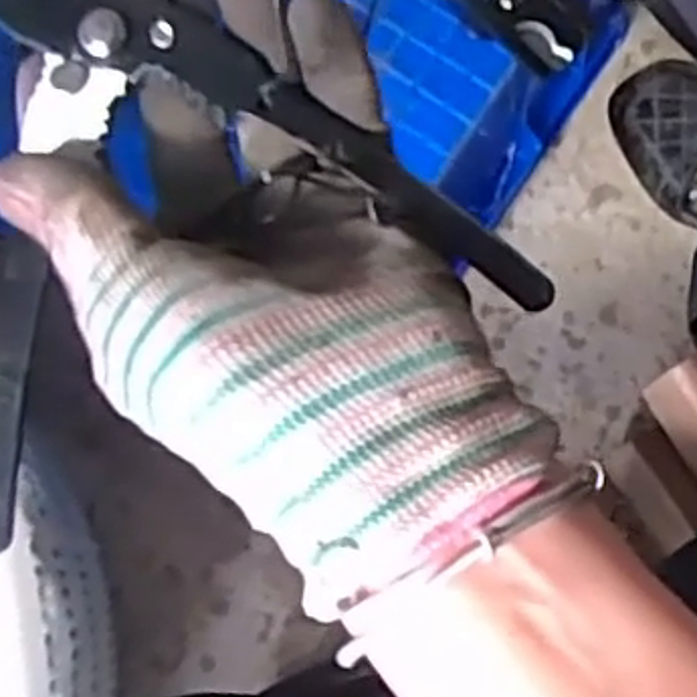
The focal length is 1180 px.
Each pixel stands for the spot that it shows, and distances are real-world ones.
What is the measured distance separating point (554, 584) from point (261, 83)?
0.14 meters

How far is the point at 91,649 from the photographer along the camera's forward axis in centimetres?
61.0

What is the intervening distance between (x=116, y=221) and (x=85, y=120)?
55 millimetres

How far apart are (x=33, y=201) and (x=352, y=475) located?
0.354 ft

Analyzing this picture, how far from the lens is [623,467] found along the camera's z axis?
681 mm

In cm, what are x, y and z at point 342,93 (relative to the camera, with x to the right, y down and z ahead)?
(-0.1, -6.4, 29.9)

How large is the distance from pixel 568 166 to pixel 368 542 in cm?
55.2

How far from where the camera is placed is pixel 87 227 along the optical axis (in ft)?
0.87

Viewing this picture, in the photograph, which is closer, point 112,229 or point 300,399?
point 300,399

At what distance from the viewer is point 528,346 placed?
2.374 ft

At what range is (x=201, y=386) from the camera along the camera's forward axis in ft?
0.78

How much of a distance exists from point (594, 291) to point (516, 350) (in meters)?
0.06

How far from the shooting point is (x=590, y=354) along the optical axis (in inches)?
28.26

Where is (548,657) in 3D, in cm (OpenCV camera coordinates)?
(3.9, 6.1, 22.8)

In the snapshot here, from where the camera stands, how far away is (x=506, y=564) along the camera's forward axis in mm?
232

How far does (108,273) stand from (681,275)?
0.53 meters

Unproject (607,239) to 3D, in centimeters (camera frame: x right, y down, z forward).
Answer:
(16.4, -6.9, 73.2)

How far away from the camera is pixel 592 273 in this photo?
2.384ft

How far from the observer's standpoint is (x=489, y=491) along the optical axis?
0.757ft

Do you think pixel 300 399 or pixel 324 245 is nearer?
pixel 300 399
